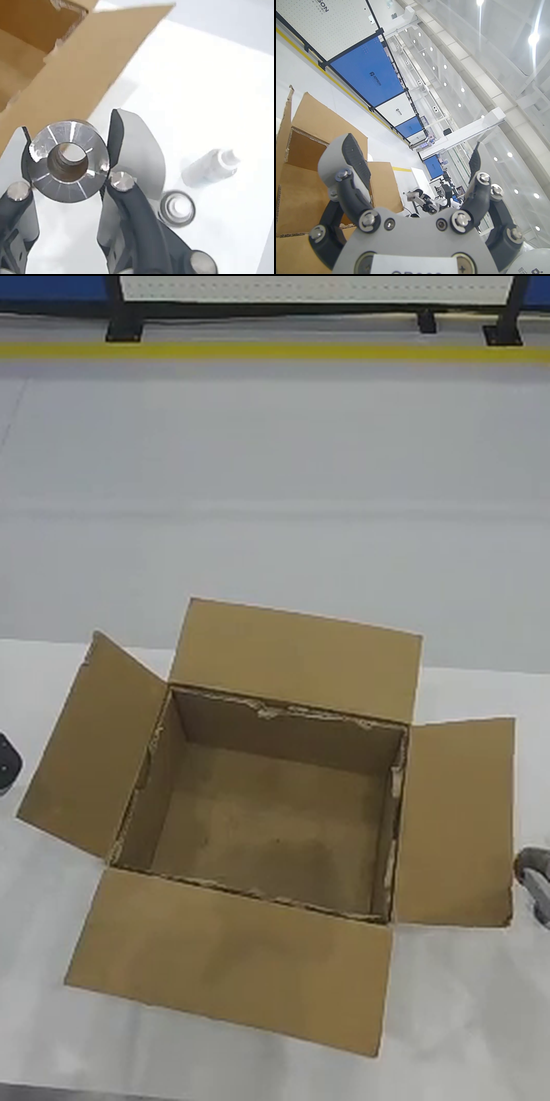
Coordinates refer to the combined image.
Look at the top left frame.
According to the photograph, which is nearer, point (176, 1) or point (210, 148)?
point (210, 148)

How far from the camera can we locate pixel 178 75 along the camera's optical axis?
466mm

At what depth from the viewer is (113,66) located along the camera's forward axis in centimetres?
22.7

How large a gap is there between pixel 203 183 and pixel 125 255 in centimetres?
32.2

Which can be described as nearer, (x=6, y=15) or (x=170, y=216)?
(x=170, y=216)

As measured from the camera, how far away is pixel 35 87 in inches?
9.75

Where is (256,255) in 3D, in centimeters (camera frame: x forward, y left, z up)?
(38.7, -16.1, -16.4)

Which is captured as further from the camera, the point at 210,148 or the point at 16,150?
the point at 210,148

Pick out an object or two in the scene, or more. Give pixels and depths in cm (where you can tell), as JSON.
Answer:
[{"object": "small white bottle", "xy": [210, 167], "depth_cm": 32.5}, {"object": "short metal ring", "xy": [68, 161]}, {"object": "round can", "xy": [178, 206], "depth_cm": 29.2}]

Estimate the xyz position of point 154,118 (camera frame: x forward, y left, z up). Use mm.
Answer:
(436, -29, 29)

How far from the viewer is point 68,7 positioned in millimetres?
314

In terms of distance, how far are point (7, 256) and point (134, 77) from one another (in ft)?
1.349

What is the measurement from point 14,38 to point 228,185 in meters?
0.479

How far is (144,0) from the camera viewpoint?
135.1cm

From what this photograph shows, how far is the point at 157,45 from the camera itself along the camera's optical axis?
484 millimetres

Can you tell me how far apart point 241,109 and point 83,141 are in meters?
0.406

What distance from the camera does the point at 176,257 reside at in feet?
0.262

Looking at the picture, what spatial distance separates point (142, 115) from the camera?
0.435 m
